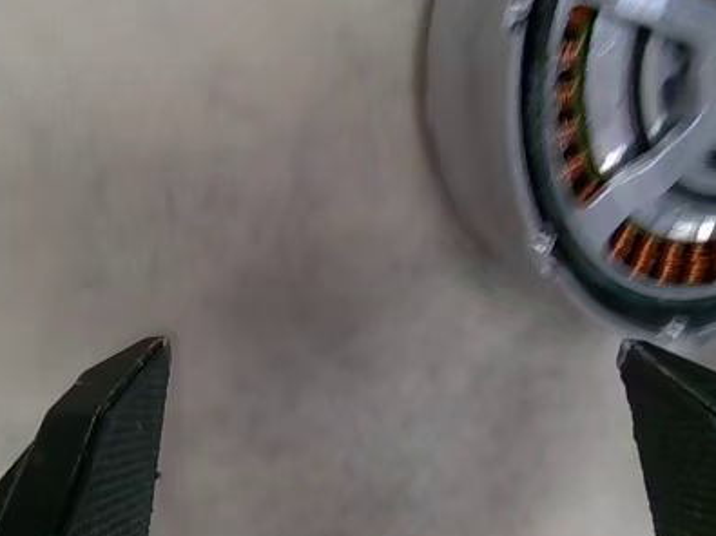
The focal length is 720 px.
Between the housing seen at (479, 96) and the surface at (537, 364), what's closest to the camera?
housing seen at (479, 96)
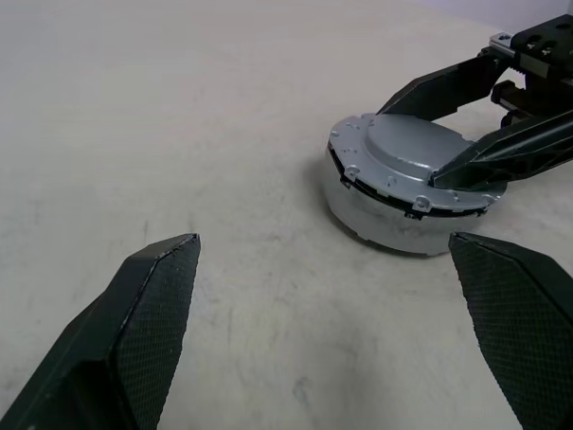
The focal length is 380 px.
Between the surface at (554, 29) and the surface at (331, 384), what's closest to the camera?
surface at (331, 384)
